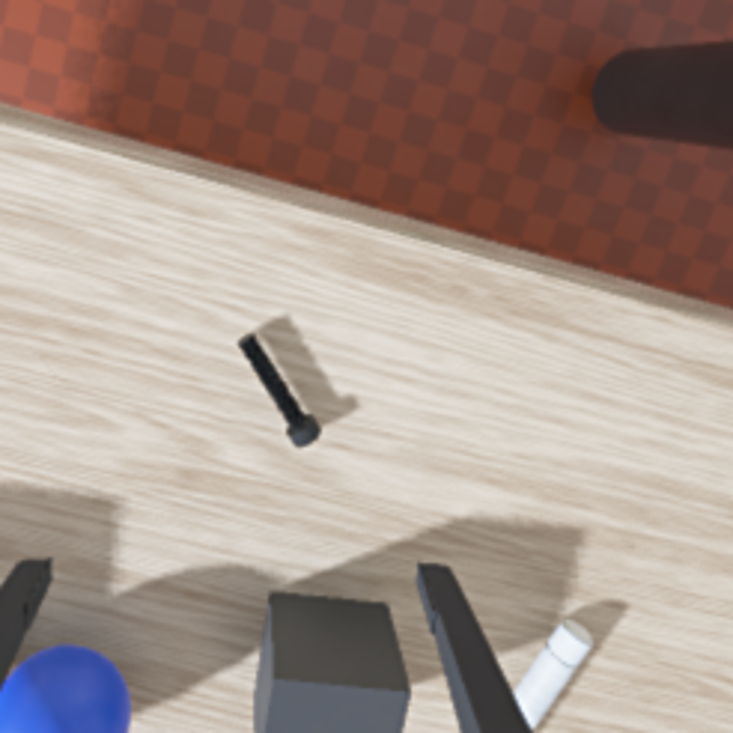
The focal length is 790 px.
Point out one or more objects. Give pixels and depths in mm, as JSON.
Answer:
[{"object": "cube", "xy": [329, 698], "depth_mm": 218}, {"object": "pen", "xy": [534, 701], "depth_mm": 263}, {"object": "bolt", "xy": [281, 394], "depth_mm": 218}, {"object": "ball", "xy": [61, 722], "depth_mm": 212}]

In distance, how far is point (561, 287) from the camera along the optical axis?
0.742 feet

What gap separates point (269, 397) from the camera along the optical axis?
0.225m

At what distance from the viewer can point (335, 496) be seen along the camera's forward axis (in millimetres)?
239

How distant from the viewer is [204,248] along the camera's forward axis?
8.15 inches

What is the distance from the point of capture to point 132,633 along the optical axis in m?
0.246
